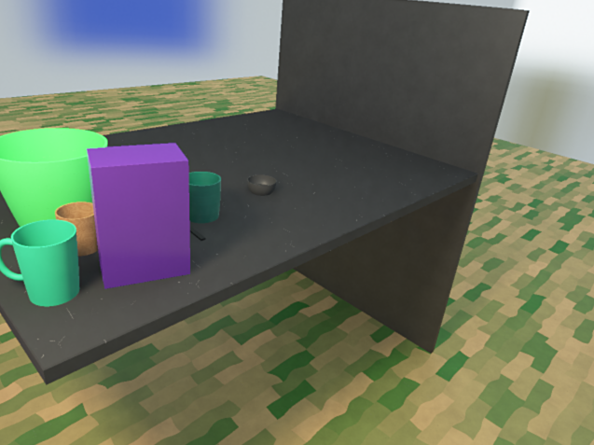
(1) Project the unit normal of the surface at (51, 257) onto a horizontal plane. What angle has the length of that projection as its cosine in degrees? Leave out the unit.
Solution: 3
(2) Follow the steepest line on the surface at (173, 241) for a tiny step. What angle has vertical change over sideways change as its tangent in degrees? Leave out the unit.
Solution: 90
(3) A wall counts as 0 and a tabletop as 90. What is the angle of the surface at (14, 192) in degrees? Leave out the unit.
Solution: 11
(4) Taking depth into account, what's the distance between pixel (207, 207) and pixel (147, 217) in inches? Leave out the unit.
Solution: 10.0
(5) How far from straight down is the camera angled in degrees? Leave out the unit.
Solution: 63
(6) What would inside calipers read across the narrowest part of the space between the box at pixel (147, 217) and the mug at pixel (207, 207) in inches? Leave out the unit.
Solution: 4.5
